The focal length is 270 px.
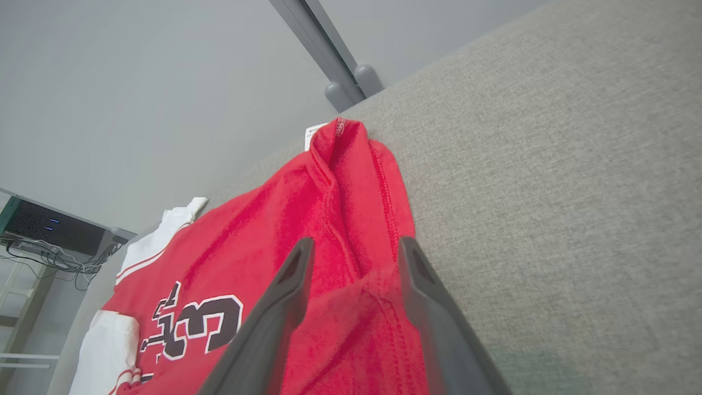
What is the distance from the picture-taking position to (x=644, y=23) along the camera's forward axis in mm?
151

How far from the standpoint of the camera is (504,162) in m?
0.151

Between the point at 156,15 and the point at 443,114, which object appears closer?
the point at 443,114

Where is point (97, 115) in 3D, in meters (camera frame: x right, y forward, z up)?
(-0.553, 0.589, 0.178)

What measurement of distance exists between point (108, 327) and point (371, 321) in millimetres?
314

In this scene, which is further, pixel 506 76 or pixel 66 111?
pixel 66 111

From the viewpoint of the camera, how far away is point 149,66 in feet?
1.694

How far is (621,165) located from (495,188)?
52 millimetres

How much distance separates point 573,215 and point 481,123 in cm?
8.0

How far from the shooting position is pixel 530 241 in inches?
4.83

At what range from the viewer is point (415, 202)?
0.550ft

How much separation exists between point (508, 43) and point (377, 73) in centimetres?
35.8

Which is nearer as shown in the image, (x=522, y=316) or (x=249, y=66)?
(x=522, y=316)

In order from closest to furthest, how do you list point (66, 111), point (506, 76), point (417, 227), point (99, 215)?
1. point (417, 227)
2. point (506, 76)
3. point (66, 111)
4. point (99, 215)

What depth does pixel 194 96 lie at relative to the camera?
0.568 meters

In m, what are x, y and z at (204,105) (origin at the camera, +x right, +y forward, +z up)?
(-0.309, 0.587, 0.192)

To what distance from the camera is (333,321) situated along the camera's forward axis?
0.141 meters

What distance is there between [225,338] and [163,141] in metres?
0.636

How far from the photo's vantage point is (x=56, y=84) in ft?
1.728

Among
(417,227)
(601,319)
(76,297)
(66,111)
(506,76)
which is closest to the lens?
(601,319)

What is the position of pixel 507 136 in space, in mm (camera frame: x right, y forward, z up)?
(90, 160, 35)

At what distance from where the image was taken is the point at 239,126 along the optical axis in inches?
24.90

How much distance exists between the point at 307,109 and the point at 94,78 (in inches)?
16.22
